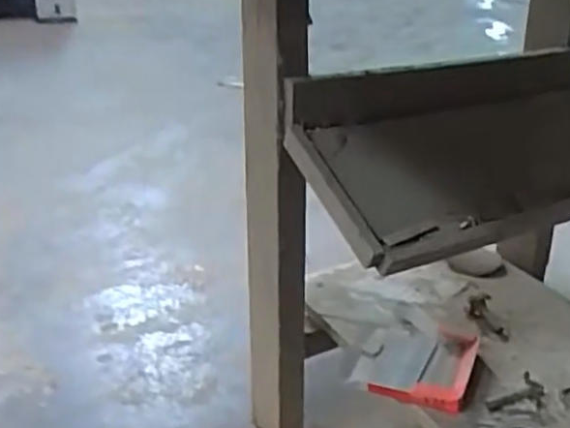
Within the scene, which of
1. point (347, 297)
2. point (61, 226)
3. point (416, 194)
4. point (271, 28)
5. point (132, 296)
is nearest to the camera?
point (271, 28)

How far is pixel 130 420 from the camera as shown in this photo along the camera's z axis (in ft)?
3.368

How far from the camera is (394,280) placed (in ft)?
3.371

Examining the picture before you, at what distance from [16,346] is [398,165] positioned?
2.563 ft

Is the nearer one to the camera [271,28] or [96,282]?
[271,28]

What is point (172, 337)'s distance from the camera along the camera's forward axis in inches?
48.36

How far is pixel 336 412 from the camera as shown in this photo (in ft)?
3.430

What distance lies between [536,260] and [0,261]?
1.077m

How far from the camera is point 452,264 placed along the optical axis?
3.472 ft

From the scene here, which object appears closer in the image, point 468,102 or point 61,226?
point 468,102

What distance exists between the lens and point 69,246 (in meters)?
1.592

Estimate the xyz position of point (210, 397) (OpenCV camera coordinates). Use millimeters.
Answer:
(-114, 281, 1080)

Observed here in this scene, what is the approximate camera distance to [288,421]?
0.957 m

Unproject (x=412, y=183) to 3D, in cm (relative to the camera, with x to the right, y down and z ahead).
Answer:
(15.1, -3.6, 81.4)

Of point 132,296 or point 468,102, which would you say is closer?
point 468,102

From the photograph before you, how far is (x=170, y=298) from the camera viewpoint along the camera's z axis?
135.1 centimetres

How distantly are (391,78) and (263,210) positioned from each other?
230 millimetres

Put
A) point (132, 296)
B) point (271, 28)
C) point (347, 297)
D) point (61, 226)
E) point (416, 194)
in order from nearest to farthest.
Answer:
point (271, 28) → point (416, 194) → point (347, 297) → point (132, 296) → point (61, 226)

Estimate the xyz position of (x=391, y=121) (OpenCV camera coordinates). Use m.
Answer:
(0.125, -0.109, 0.812)

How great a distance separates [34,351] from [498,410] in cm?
80.1

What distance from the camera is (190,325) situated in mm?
1260

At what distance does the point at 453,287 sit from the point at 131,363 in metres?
0.536

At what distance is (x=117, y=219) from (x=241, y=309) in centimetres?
60.8
